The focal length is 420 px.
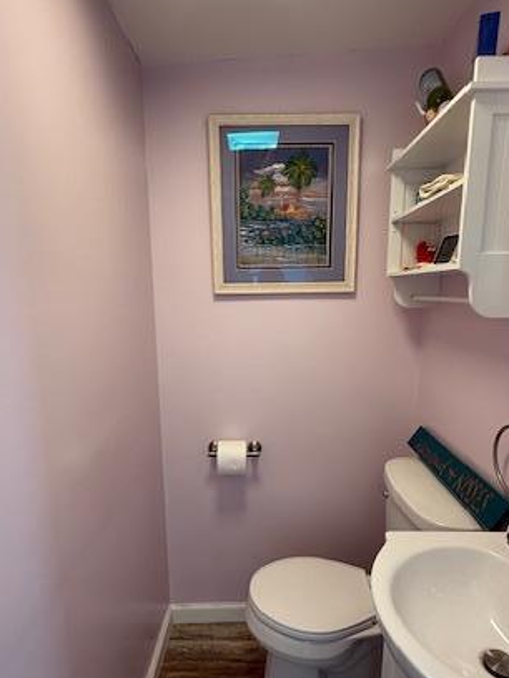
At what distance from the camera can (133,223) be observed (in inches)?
58.8

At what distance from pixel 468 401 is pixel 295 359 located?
0.66m

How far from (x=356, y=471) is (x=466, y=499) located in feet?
2.04

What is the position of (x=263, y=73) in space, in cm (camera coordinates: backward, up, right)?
(-161, 93, 4)

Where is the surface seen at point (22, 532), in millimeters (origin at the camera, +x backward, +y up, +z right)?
(-741, -357, -422)

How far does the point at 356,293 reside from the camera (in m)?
1.67

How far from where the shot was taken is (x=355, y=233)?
5.35 ft

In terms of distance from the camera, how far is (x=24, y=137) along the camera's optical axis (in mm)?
845

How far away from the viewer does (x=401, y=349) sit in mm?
1694

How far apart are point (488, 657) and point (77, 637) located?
90 cm

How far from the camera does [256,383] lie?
172 cm

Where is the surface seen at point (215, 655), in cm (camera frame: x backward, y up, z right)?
(-164, -134, -16)

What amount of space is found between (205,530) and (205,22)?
186cm

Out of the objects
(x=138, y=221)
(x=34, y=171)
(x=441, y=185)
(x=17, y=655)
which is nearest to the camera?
(x=17, y=655)

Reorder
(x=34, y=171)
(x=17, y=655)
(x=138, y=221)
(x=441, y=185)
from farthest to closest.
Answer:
(x=138, y=221) → (x=441, y=185) → (x=34, y=171) → (x=17, y=655)

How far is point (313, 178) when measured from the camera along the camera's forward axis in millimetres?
1640

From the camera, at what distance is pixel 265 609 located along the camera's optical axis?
1.29 m

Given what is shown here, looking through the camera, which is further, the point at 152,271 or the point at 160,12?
the point at 152,271

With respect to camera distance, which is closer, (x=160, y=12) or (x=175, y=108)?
(x=160, y=12)

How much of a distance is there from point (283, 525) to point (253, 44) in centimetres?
183

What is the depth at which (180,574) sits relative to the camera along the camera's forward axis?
181cm

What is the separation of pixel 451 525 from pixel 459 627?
1.01ft

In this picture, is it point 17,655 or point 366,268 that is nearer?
point 17,655
